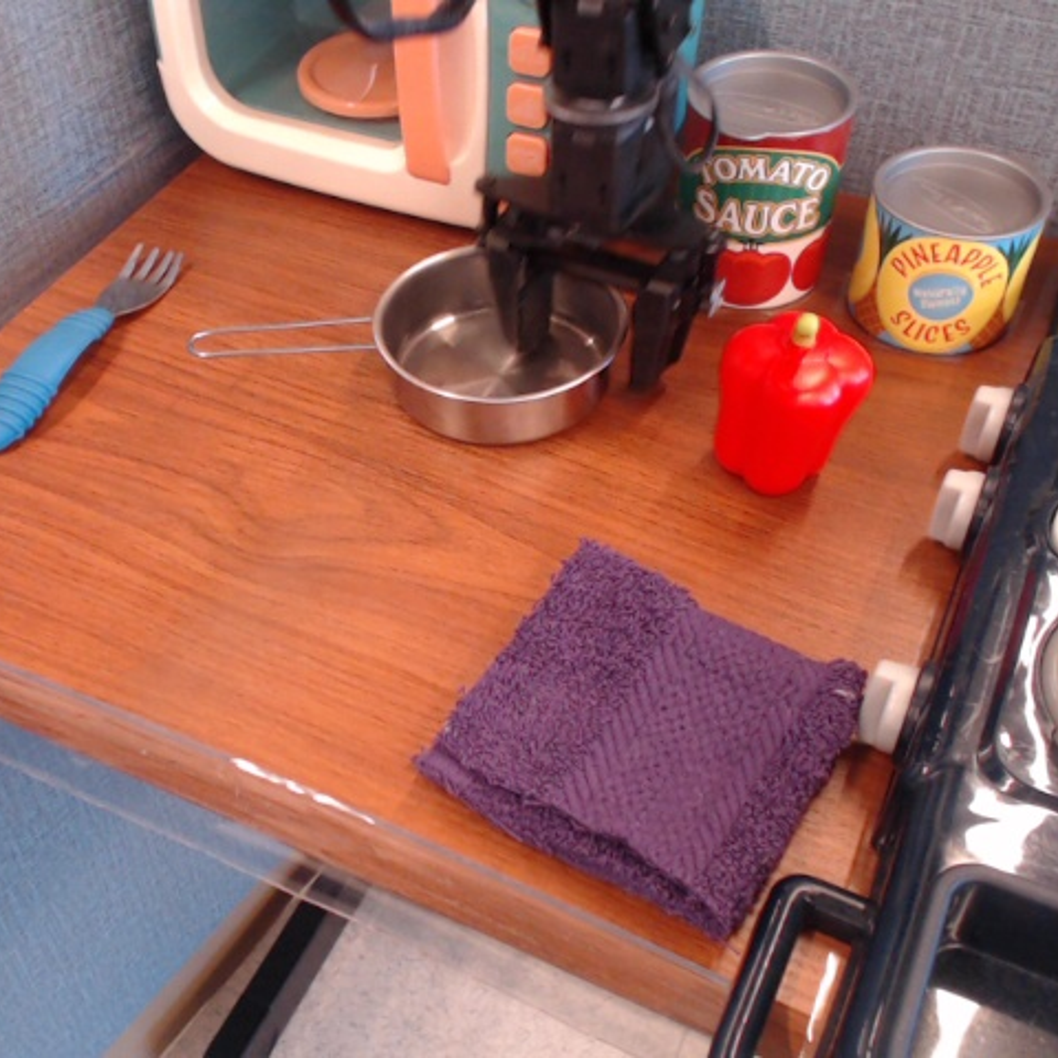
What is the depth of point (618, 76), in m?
0.440
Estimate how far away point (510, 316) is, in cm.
52.6
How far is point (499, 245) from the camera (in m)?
0.506
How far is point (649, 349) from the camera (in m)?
0.498
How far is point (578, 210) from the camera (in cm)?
48.0
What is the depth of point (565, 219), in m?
0.484
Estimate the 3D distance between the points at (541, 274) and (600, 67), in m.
0.104
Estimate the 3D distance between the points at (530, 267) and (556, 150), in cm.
5.8
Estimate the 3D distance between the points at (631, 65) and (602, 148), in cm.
3.1
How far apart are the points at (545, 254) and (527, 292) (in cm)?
2.0
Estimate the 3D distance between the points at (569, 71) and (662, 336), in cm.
10.0
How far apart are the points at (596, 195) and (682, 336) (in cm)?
7.2
